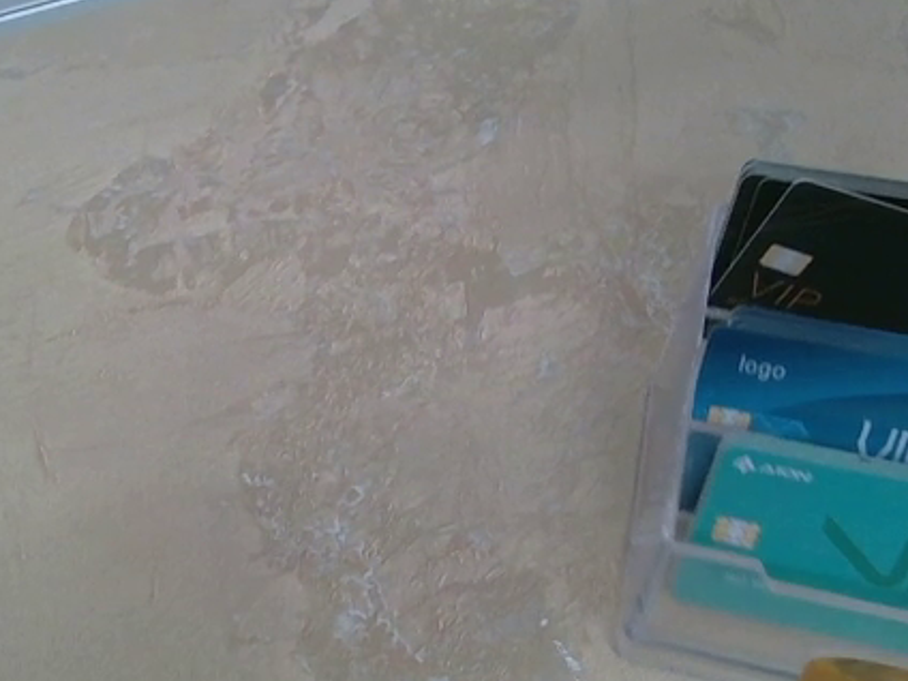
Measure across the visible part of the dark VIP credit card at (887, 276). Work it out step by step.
Physical span: about 3.2 cm
Endpoints: (880, 329), (898, 208)
Span in pixels = sqrt((898 - 880)^2 + (329 - 208)^2) = 122 px
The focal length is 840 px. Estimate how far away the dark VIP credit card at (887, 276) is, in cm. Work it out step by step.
Depth = focal length * physical span / span in pixels = 840 * 3.2 / 122 = 22.0 cm
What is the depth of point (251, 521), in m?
0.270
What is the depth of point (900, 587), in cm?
21.6
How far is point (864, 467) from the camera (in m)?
0.207
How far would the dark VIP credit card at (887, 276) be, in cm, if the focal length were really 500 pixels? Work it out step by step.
Depth = focal length * physical span / span in pixels = 500 * 3.2 / 122 = 13.1 cm
